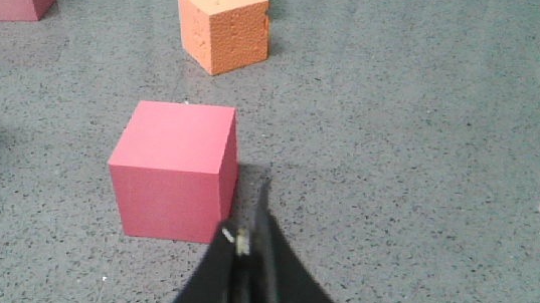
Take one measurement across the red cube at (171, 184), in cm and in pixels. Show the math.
True span ~ 8.2 cm
Opposite edges: (167, 238), (178, 104)
Apparent span = sqrt((178 - 167)**2 + (238 - 104)**2) = 134 px
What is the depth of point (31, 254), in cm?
29.5
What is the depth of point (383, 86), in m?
0.427
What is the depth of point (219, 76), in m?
0.446
